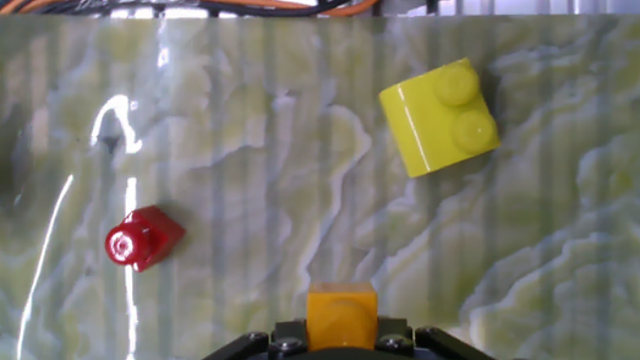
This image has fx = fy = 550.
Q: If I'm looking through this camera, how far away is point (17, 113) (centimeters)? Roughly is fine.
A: Roughly 42 cm.
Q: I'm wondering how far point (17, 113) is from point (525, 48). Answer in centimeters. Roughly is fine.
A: Roughly 37 cm.
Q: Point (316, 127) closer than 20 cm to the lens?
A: No.
